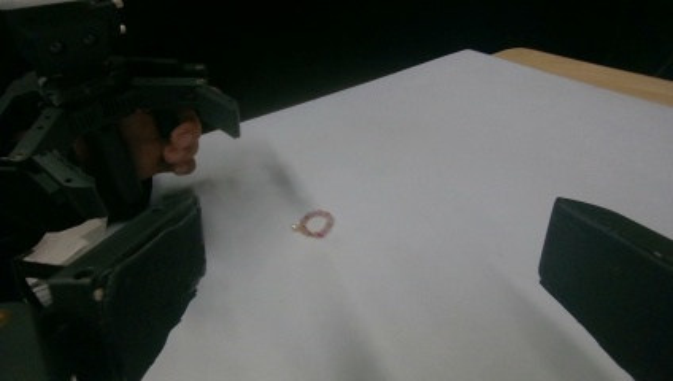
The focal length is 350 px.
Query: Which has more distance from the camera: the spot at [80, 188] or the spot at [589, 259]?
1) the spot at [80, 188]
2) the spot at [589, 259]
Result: 1
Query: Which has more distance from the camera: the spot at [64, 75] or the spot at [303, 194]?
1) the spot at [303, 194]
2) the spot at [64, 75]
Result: 1
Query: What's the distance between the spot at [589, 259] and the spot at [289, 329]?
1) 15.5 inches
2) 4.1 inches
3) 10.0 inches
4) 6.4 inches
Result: 4
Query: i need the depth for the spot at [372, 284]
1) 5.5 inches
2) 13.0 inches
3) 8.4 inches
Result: 3
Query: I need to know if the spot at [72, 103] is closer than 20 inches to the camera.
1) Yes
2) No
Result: 1
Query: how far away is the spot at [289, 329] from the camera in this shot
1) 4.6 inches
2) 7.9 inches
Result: 2
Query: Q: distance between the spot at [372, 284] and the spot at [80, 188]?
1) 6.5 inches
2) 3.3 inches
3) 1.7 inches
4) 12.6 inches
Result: 1
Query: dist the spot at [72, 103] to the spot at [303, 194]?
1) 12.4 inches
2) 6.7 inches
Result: 2
